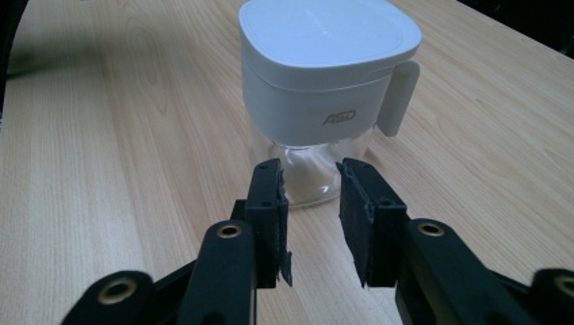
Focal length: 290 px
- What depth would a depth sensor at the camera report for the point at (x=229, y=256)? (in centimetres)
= 6
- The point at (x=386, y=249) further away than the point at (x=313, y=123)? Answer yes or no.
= no
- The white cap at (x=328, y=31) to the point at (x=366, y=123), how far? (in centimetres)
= 5
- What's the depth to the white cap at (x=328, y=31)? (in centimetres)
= 14
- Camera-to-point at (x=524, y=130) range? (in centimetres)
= 27
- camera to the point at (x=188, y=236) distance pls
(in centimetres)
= 19
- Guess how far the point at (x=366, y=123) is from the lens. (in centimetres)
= 16
